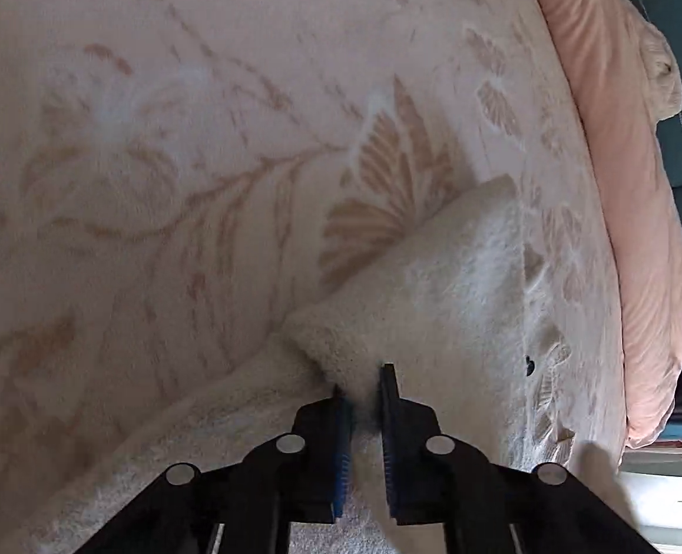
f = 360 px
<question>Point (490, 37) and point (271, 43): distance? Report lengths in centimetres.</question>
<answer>26.1 cm.</answer>
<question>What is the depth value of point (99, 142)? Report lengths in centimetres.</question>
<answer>8.2 cm.</answer>
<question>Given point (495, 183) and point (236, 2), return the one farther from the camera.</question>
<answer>Point (495, 183).</answer>
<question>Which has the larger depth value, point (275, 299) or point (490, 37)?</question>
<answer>Point (490, 37).</answer>
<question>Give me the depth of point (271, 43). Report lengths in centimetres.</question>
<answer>12.0 cm.</answer>
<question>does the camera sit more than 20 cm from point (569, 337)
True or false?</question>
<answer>True.</answer>
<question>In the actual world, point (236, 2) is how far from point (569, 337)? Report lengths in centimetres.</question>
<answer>44.0 cm.</answer>
